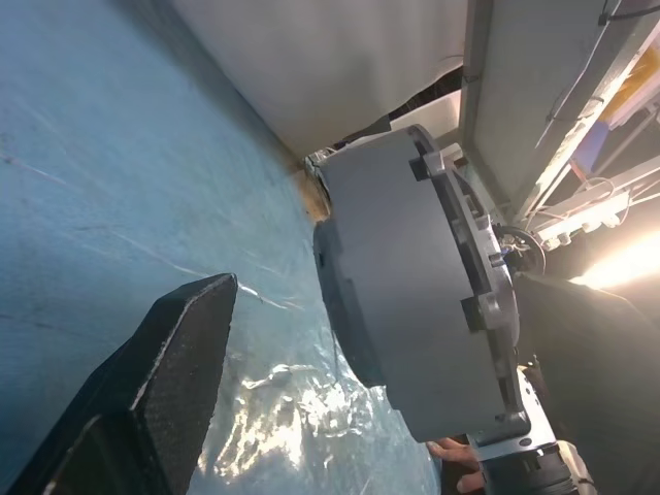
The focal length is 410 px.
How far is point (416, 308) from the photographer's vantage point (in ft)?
0.320

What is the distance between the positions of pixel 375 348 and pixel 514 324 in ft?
0.106

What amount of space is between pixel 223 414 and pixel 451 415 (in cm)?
13.6

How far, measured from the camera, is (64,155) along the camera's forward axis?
184 mm

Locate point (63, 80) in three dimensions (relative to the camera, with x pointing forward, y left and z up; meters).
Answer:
(0.212, 0.142, 0.089)

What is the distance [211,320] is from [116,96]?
0.232 metres

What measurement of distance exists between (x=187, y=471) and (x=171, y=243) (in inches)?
7.11

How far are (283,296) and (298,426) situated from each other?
0.421ft

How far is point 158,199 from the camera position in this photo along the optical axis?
9.69 inches

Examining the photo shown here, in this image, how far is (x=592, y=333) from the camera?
86 millimetres

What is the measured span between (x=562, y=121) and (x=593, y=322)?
22.29 inches

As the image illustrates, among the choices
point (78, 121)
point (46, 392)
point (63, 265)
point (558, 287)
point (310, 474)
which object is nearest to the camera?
point (558, 287)

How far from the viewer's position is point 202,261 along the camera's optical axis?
26.1 cm

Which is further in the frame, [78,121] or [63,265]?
[78,121]

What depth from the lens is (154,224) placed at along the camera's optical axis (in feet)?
0.745

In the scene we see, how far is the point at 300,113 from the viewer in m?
0.779

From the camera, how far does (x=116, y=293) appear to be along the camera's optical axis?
17.1cm

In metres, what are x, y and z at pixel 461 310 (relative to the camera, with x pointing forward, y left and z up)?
(0.093, -0.030, -0.014)

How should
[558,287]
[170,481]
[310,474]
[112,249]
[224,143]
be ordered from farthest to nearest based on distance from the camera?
[224,143]
[310,474]
[112,249]
[558,287]
[170,481]

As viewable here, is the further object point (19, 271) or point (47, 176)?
point (47, 176)

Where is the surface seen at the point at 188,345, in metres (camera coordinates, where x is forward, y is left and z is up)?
(0.075, 0.026, -0.018)

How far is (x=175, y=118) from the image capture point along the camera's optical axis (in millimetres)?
342
